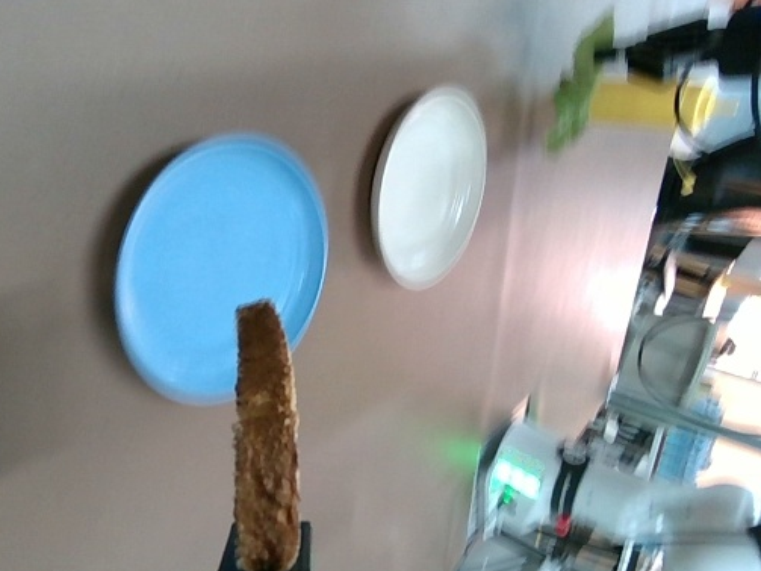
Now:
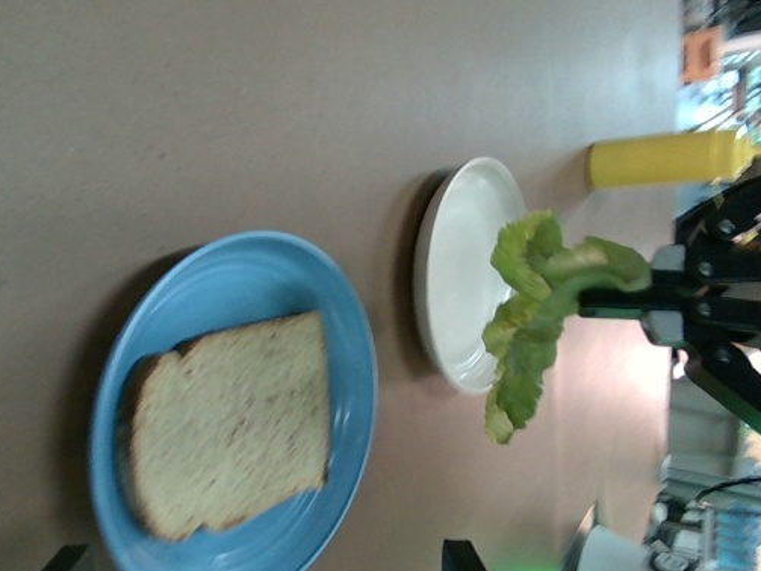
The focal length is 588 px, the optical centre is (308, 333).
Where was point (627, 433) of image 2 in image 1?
[574, 346]
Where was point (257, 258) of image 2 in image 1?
[239, 157]
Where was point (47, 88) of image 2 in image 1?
[96, 23]
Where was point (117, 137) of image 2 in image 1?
[142, 60]
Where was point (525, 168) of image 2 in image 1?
[497, 97]
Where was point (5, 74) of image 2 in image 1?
[69, 13]
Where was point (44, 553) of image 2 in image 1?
[77, 340]
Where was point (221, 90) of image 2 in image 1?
[223, 24]
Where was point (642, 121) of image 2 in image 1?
hidden
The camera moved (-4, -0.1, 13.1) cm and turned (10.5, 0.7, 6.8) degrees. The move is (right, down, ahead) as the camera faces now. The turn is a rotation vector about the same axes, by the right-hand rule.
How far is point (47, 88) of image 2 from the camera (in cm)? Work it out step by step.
In image 1: (96, 23)
Lens distortion: small
With the camera's turn undone = (96, 23) rotated by (-10.5, -0.7, -6.8) degrees = (76, 174)
Disparity in y = 174 - 88 = 86 px
Pixels from centre = 174 - 333 = -159 px
Depth = (focal length * move down - pixels from centre * move ahead) / disparity = (588 * (-0.1) - (-159) * 13.1) / 86 = (-58.8 - (-2082.9)) / 86 = 2024.1 / 86 = 23.5 cm
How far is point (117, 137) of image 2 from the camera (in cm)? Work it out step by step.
In image 1: (142, 60)
Lens distortion: small
With the camera's turn undone = (142, 60) rotated by (-10.5, -0.7, -6.8) degrees = (121, 201)
Disparity in y = 201 - 137 = 64 px
Pixels from centre = 201 - 333 = -132 px
Depth = (focal length * move down - pixels from centre * move ahead) / disparity = (588 * (-0.1) - (-132) * 13.1) / 64 = (-58.8 - (-1729.2)) / 64 = 1670.4 / 64 = 26.1 cm
